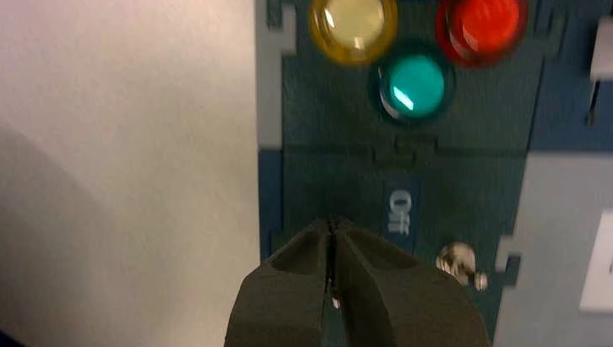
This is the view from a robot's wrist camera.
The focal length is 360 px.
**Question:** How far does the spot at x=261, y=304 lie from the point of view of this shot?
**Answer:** around 7.4 centimeters

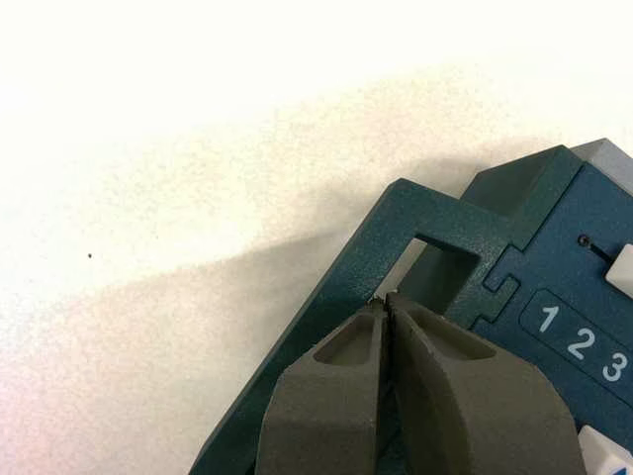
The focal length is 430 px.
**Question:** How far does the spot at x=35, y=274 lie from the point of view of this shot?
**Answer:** around 21.8 centimeters

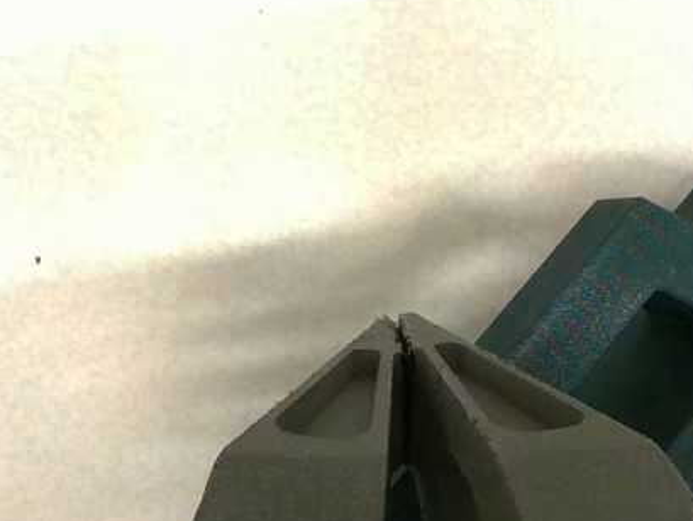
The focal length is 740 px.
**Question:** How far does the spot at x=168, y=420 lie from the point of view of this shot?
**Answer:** around 21.6 centimeters

